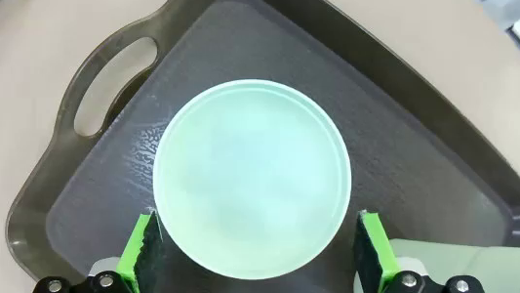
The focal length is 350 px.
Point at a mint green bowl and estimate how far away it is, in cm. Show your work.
Location: (252, 166)
Edges: (252, 80), (252, 278)
Size in the image = 278 - 80 = 198 px
True size ~ 11.2 cm
Distance from the camera = focal length * true size / size in the image = 350 * 11.2 / 198 = 19.8 cm
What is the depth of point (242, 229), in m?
0.21
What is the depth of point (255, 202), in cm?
21.5
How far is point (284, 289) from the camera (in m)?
0.23
